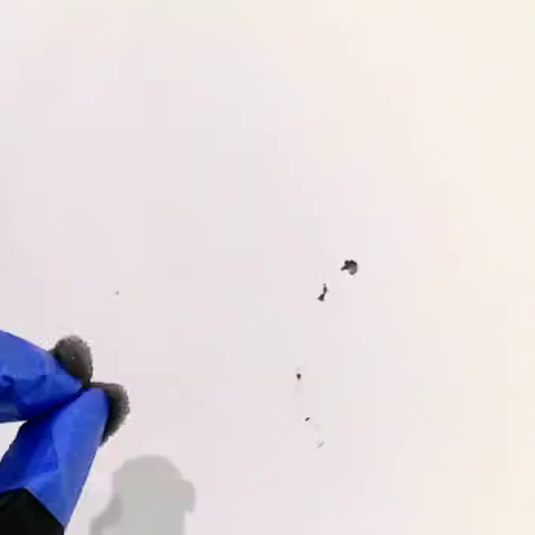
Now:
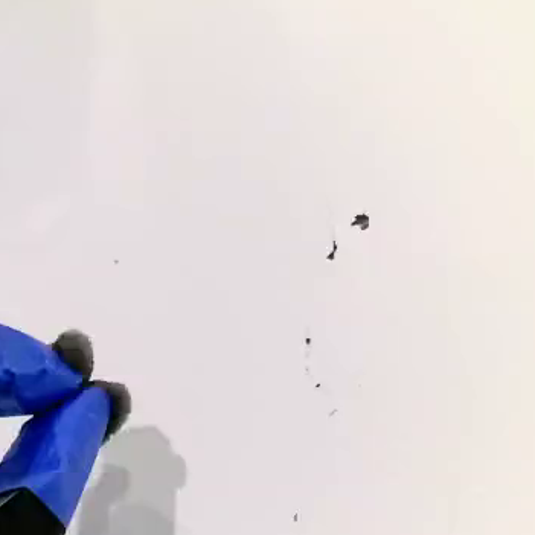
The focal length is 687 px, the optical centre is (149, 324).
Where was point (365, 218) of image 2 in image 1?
[353, 264]
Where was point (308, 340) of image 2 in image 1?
[299, 375]
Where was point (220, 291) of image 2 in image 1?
[221, 329]
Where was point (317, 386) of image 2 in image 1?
[307, 419]
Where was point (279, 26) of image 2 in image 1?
[272, 85]
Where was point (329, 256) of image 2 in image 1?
[320, 297]
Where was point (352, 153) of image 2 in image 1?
[340, 204]
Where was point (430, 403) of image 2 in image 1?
[412, 432]
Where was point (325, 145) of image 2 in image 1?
[315, 196]
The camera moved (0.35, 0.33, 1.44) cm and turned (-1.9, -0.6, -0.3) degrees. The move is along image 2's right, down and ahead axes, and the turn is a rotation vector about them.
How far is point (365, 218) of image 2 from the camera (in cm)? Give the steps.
In image 1: (353, 264)
Lens distortion: small
Without the rotation = (353, 264) rotated by (1.9, 0.6, 0.3) degrees = (362, 242)
Parallax in y = 242 - 218 = 24 px
Pixels from centre = 242 - 324 = -82 px
Depth = (focal length * move down - pixels from centre * move ahead) / parallax = (687 * 0.33 - (-82) * 1.44) / 24 = (226.71 - (-118.08)) / 24 = 344.79 / 24 = 14.4 cm
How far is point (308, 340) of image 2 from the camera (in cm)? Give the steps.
In image 1: (299, 375)
Lens distortion: small
Without the rotation = (299, 375) rotated by (1.9, 0.6, 0.3) degrees = (306, 353)
Parallax in y = 353 - 340 = 13 px
Pixels from centre = 353 - 324 = 29 px
Depth = (focal length * move down - pixels from centre * move ahead) / parallax = (687 * 0.33 - 29 * 1.44) / 13 = (226.71 - 41.76) / 13 = 184.95 / 13 = 14.2 cm
